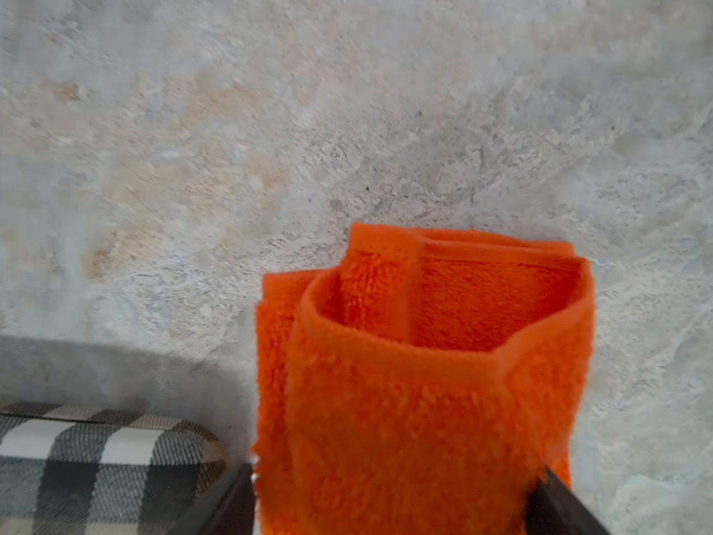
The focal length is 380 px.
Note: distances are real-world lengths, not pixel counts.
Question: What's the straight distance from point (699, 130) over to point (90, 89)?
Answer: 26.4 centimeters

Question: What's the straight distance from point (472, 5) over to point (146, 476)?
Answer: 21.4 centimeters

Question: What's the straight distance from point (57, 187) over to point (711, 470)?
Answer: 33.0 centimeters

